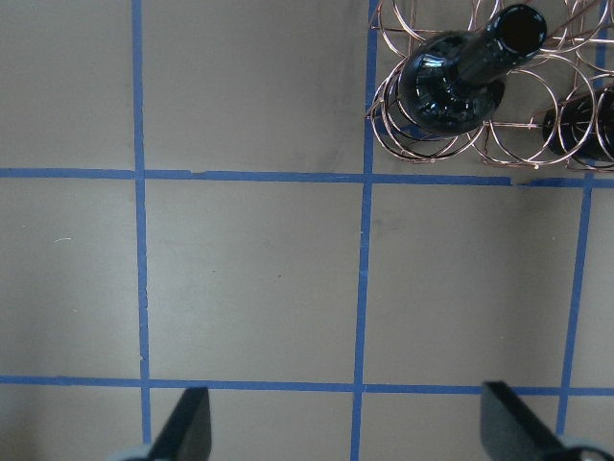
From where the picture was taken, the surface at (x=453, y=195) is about 18.7 inches away.
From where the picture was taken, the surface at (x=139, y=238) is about 19.1 inches away.
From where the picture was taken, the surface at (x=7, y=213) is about 18.9 inches away.
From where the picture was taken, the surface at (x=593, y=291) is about 19.3 inches away.
